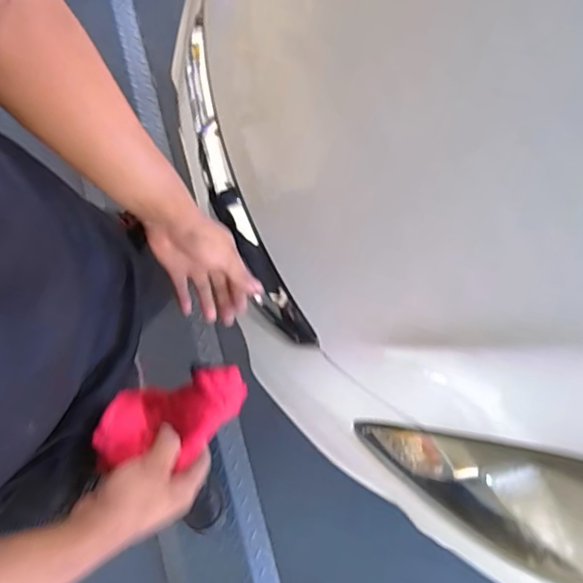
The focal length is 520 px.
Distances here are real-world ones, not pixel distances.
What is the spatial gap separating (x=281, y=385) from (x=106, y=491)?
0.43 m

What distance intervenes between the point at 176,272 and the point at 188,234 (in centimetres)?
8.4

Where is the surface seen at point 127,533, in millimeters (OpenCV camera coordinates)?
(-139, 205, 445)

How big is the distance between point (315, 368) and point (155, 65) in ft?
4.00

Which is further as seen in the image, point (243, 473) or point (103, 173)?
point (243, 473)

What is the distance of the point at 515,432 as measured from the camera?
0.59 metres

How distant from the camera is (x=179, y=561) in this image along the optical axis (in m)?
1.25

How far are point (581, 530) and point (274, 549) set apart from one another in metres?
0.84

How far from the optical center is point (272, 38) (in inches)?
44.89

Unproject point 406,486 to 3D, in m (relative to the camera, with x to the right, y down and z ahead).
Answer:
(0.167, 0.282, 0.755)

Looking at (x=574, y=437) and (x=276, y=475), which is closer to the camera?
(x=574, y=437)

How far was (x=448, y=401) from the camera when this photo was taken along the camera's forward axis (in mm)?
631

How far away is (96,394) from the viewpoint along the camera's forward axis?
494 mm

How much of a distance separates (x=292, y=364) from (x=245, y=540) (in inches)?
25.50

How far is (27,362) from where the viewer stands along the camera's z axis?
345mm

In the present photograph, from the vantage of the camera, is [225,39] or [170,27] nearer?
[225,39]

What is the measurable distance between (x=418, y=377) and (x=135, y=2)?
60.52 inches

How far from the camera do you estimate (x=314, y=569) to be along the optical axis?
4.099ft

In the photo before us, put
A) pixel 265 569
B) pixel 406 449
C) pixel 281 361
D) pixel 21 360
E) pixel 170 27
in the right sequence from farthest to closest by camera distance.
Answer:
pixel 170 27
pixel 265 569
pixel 281 361
pixel 406 449
pixel 21 360

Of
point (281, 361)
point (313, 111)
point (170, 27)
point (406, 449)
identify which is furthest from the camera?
point (170, 27)

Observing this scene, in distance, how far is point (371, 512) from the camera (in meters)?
1.28

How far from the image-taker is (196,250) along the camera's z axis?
53.5 cm

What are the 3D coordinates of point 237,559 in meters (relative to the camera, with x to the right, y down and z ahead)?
(-0.124, 0.623, 1.219)
